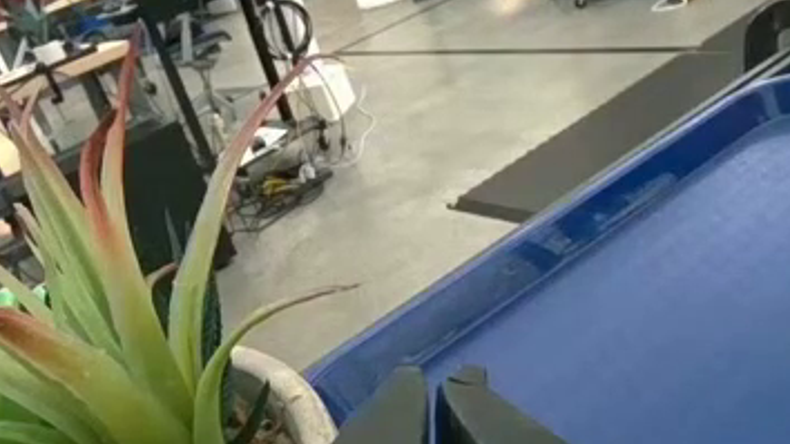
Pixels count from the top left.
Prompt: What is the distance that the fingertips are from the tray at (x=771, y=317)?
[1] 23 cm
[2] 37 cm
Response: 1

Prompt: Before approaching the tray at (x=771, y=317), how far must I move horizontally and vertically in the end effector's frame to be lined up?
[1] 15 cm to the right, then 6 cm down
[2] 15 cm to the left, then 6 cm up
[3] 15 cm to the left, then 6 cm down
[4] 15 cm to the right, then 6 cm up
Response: 1

